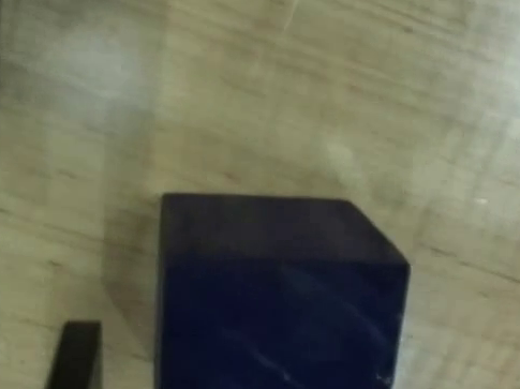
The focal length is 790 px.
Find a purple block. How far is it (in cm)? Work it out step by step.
Position in the image: (280, 369)
Edges: (156, 331), (399, 339)
Apparent size = sqrt((399 - 156)^2 + (339 - 331)^2) = 243 px
Physical size ≈ 5.0 cm
Depth = focal length * physical size / apparent size = 790 * 5.0 / 243 = 16.3 cm
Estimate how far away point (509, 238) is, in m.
0.210
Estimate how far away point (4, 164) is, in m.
0.201
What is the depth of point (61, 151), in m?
0.200
